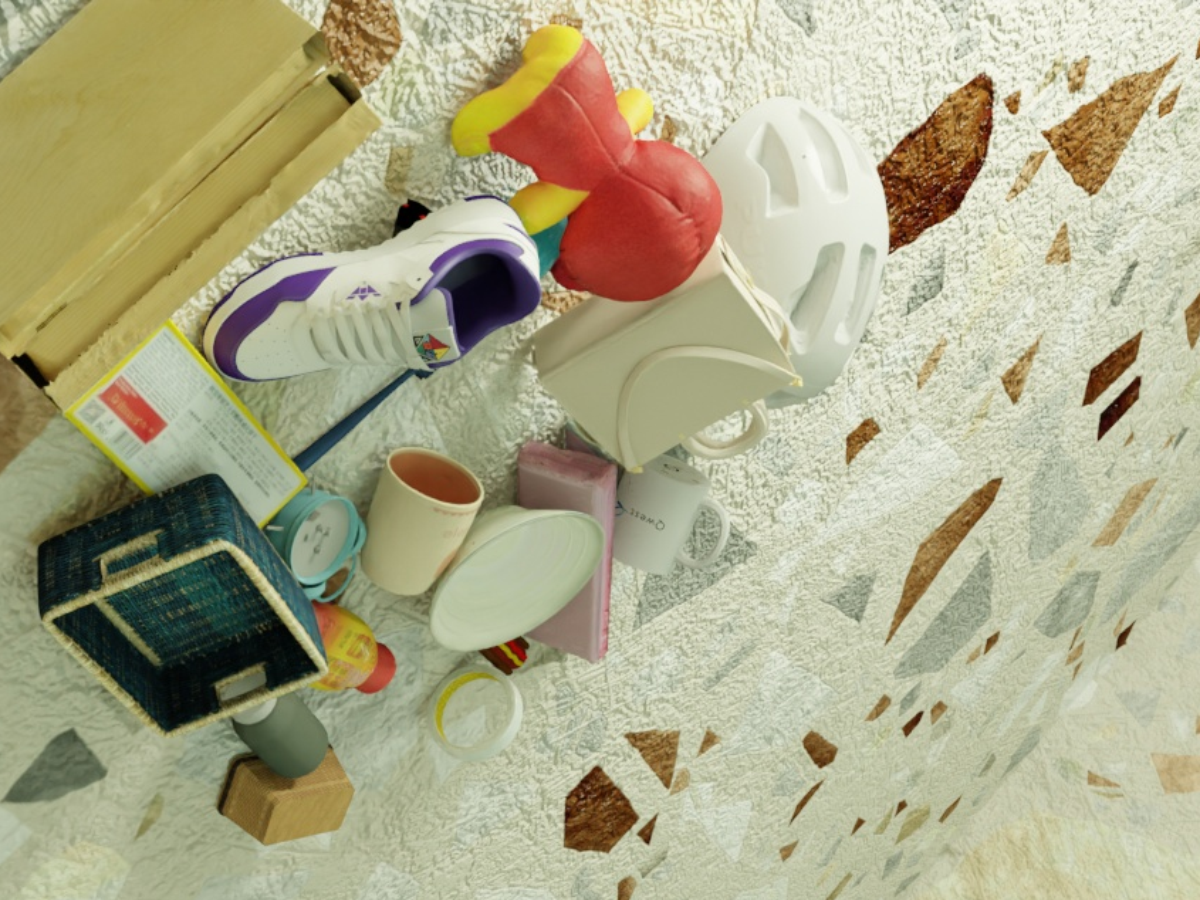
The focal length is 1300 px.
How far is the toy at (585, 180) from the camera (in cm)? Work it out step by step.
Edge pixels: (510, 76), (679, 285)
Physical size ≈ 19.8 cm
Size in the image = √((679 − 510)² + (285 − 76)²) = 269 px
Distance from the camera = focal length × physical size / size in the image = 1300 × 19.8 / 269 = 95.7 cm
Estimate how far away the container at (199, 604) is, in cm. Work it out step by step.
Edge pixels: (72, 655), (285, 563)
Physical size ≈ 16.7 cm
Size in the image = √((285 − 72)² + (655 − 563)²) = 232 px
Distance from the camera = focal length × physical size / size in the image = 1300 × 16.7 / 232 = 93.6 cm
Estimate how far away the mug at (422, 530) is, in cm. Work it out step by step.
Edge pixels: (443, 454), (392, 593)
Physical size ≈ 12.4 cm
Size in the image = √((443 − 392)² + (593 − 454)²) = 148 px
Distance from the camera = focal length × physical size / size in the image = 1300 × 12.4 / 148 = 108.9 cm
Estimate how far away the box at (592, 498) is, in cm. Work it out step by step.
Edge pixels: (567, 448), (557, 650)
Physical size ≈ 19.1 cm
Size in the image = √((567 − 557)² + (650 − 448)²) = 202 px
Distance from the camera = focal length × physical size / size in the image = 1300 × 19.1 / 202 = 122.9 cm
